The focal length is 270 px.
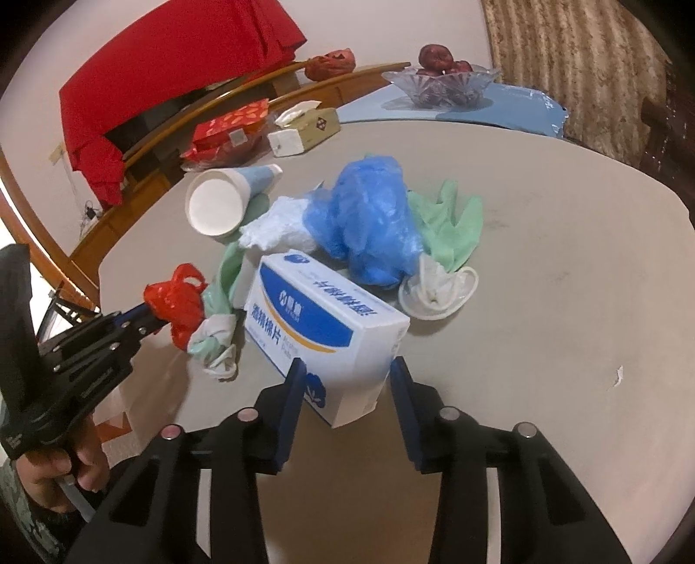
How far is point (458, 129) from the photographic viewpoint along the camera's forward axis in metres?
0.344

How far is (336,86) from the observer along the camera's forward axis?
959mm

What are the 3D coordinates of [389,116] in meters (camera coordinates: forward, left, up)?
(0.452, -0.084, 0.363)

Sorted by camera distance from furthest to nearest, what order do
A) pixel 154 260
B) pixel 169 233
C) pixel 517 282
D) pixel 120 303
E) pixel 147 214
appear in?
1. pixel 147 214
2. pixel 169 233
3. pixel 154 260
4. pixel 120 303
5. pixel 517 282

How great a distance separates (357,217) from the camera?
150 mm

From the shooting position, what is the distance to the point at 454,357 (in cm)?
14.2

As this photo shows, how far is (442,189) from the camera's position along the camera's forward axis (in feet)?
0.711

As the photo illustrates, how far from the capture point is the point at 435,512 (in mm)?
93

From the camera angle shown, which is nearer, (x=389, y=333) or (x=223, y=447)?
(x=223, y=447)

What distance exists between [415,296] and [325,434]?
92 mm

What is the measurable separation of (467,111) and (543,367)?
512mm

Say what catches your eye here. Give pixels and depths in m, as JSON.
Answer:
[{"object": "matte grey table", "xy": [543, 269], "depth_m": 0.156}, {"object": "crumpled white tissue", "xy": [278, 228], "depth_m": 0.188}, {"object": "paper cup", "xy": [217, 208], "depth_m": 0.167}, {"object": "puffy blue bag", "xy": [369, 226], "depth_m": 0.146}, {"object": "limp green glove", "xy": [452, 226], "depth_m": 0.189}, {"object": "box", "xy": [322, 330], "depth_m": 0.116}]

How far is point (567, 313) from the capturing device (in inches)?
5.16

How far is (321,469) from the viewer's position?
0.123m

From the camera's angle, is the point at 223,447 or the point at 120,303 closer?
the point at 223,447

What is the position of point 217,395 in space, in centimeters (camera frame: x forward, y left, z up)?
(17.0, 9.6, -7.4)

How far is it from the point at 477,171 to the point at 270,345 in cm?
27.4

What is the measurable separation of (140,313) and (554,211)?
13.93 inches
